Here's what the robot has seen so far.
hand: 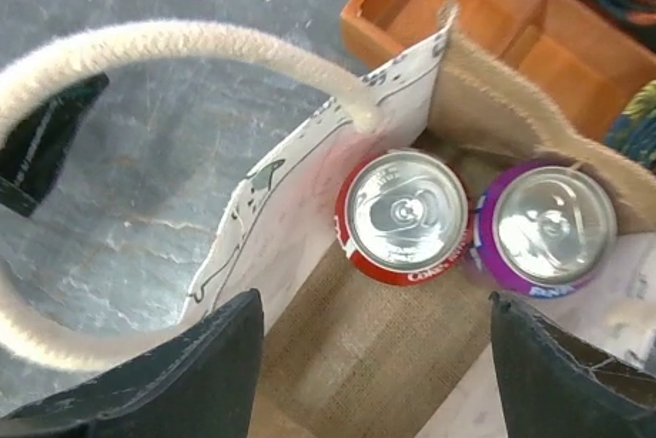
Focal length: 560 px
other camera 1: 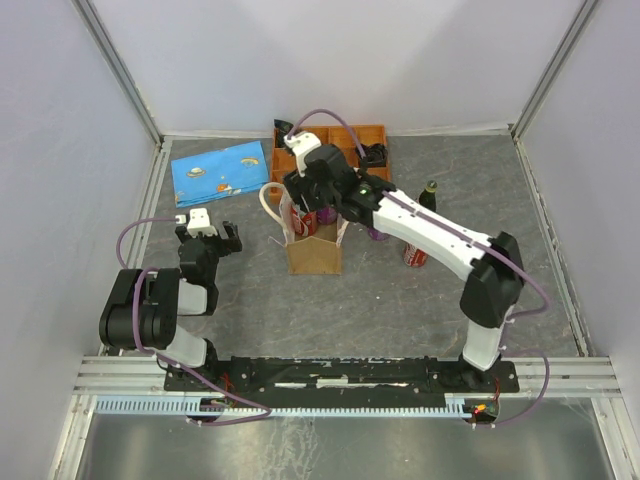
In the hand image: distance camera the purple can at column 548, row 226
24.5 cm.
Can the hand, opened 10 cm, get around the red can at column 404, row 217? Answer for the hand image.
Yes.
